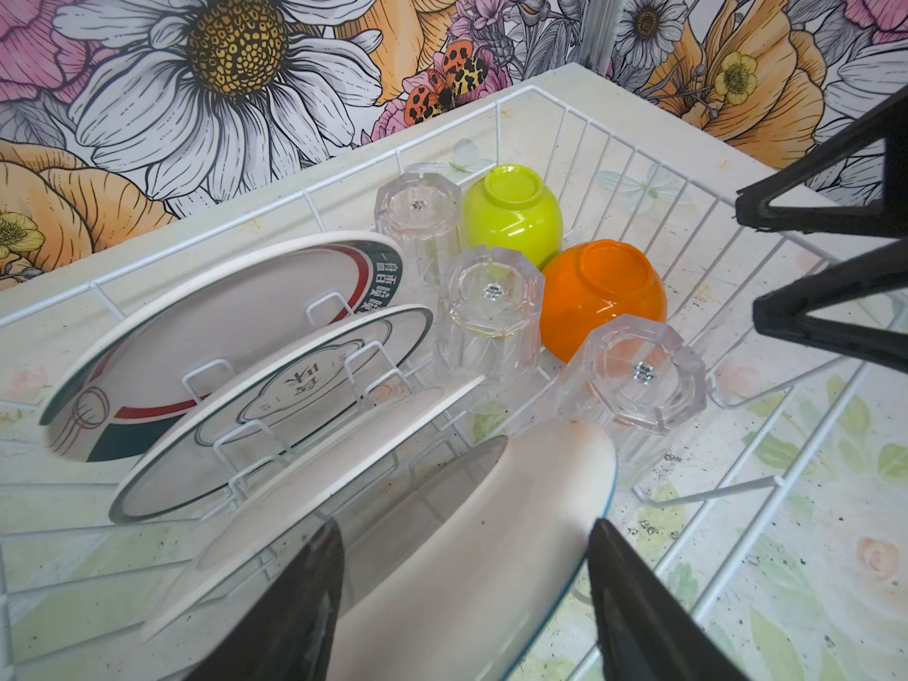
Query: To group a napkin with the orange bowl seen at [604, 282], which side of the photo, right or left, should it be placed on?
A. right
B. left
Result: A.
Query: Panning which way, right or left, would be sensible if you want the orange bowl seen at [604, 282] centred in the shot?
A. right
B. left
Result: A.
